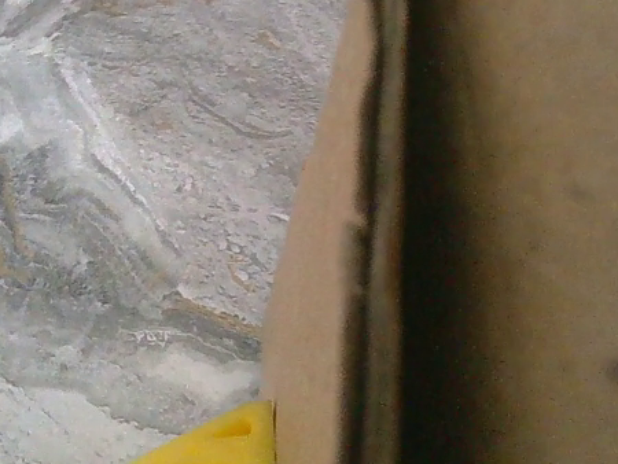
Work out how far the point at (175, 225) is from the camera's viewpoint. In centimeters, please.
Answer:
21.2 cm
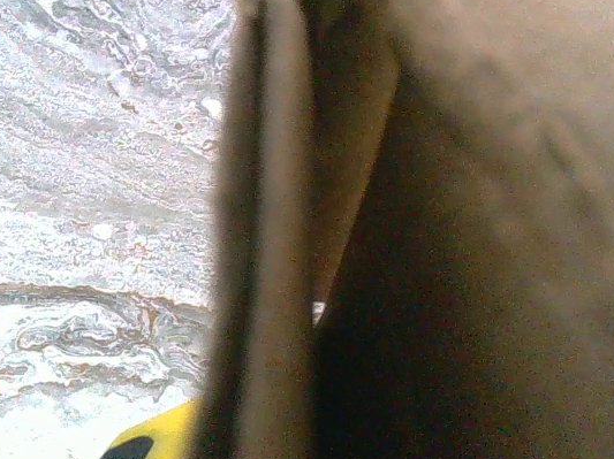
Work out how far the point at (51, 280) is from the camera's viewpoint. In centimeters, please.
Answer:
26.9 cm
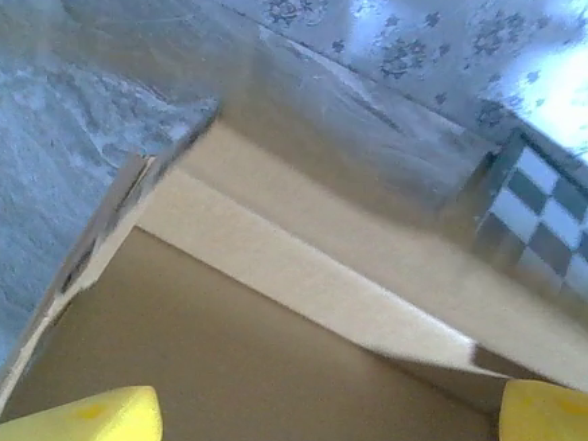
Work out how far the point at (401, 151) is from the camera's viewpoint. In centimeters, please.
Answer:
46.4 cm
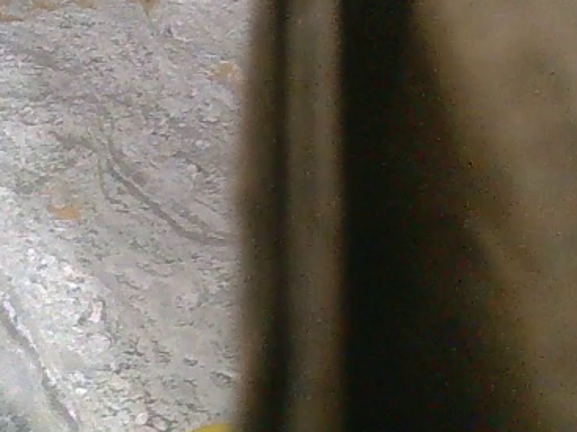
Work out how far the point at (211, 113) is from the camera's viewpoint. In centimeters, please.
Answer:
18.3 cm
